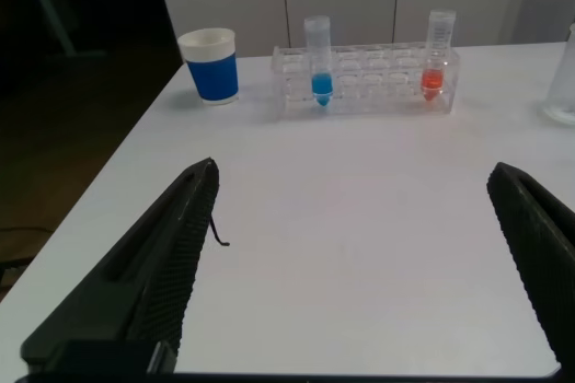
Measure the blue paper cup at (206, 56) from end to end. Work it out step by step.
Physical size ≈ 10.7 cm
Endpoints: (205, 28), (209, 103)
Size in the image = √((209 − 205)² + (103 − 28)²) = 75 px
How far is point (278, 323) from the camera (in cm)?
26.3
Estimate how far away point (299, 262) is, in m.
0.304
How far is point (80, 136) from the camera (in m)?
2.003
